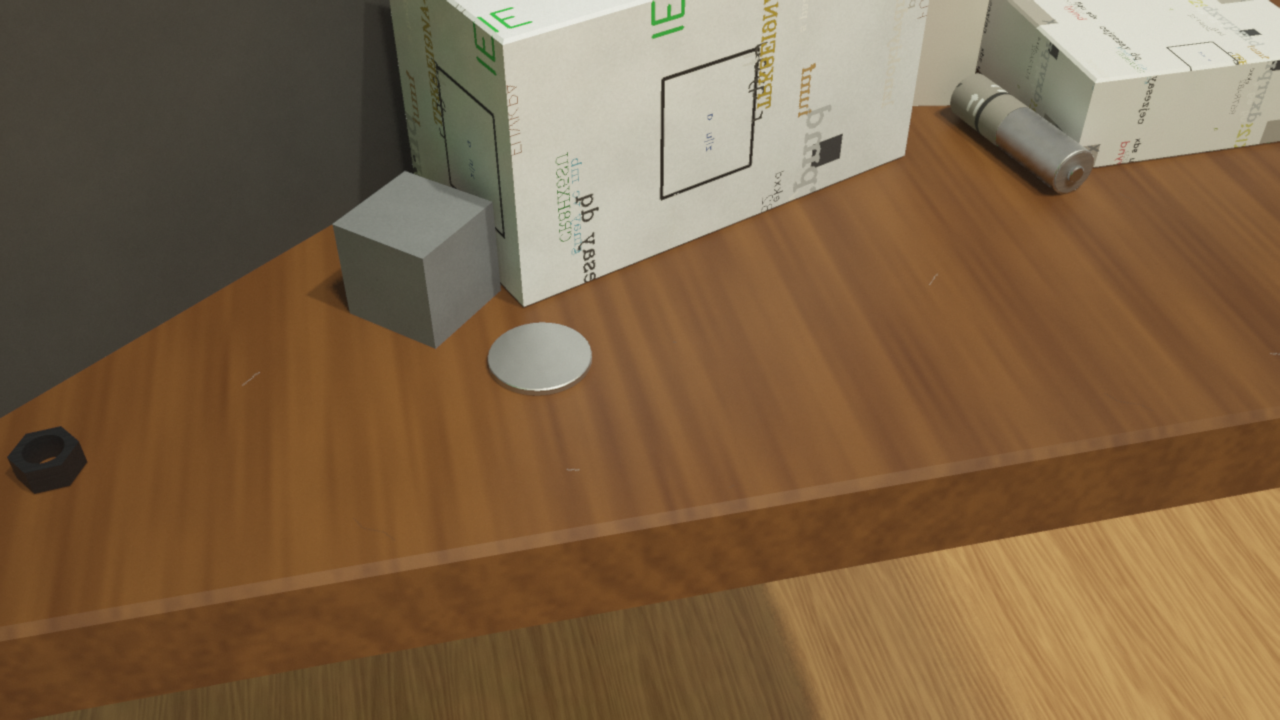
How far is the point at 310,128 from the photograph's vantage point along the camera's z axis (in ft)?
1.07

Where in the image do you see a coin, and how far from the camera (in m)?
(539, 359), 0.300 m

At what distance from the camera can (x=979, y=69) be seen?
0.41 meters

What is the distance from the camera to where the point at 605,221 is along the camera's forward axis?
0.32 meters

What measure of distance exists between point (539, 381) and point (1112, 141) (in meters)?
0.19

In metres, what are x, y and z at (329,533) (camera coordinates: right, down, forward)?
(-0.065, 0.036, 0.261)

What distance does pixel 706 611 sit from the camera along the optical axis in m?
1.03

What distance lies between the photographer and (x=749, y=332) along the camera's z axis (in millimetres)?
311

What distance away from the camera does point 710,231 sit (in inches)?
13.47

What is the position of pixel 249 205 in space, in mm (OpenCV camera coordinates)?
(-101, -40, 321)

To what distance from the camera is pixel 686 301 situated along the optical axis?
12.61 inches

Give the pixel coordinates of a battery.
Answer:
(1022, 134)

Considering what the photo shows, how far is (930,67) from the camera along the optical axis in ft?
1.27

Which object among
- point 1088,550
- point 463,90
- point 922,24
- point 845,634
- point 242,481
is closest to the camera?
point 242,481

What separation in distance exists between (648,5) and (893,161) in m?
0.12

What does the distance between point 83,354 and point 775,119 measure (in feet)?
0.61

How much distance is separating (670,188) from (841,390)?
0.236ft

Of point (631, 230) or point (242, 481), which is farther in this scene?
point (631, 230)

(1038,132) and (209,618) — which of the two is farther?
(1038,132)
